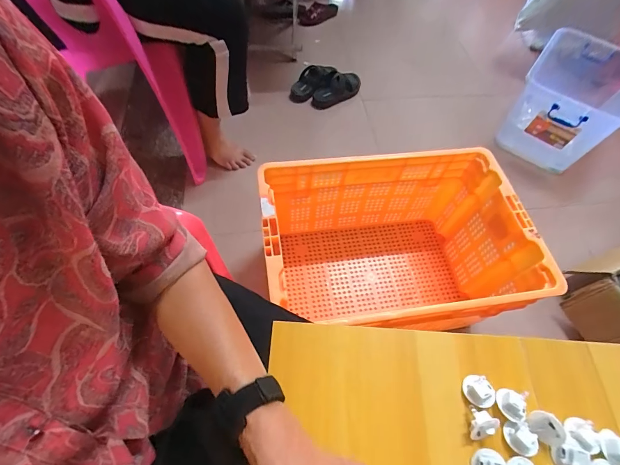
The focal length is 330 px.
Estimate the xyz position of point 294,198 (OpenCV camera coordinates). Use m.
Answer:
(-0.041, -0.092, 0.883)

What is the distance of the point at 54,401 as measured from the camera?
0.891 feet

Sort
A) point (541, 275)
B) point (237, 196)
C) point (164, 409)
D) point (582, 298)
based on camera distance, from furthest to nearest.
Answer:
1. point (237, 196)
2. point (582, 298)
3. point (541, 275)
4. point (164, 409)

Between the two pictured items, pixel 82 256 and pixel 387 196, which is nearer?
pixel 82 256

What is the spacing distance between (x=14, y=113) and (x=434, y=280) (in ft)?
3.251

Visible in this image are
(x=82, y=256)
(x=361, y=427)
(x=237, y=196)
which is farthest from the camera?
(x=237, y=196)

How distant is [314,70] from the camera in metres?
1.424

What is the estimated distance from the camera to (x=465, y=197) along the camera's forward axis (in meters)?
0.894

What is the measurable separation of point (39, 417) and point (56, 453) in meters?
0.035

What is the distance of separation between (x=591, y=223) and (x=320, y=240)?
0.892 metres

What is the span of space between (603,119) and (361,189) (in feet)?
2.673

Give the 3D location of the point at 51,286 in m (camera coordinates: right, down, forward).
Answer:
(-0.184, 0.039, 0.235)

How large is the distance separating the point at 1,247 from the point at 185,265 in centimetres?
14.9

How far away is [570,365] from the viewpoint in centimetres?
37.6

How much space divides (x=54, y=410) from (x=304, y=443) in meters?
0.209

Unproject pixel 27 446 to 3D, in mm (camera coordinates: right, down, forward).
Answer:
(-224, 169, 260)

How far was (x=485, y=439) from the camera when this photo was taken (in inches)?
13.31

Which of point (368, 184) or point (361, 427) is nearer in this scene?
point (361, 427)

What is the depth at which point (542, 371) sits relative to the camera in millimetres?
380

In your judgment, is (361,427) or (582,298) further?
(582,298)

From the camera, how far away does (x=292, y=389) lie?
359 mm

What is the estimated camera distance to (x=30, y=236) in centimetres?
21.1

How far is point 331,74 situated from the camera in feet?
4.507
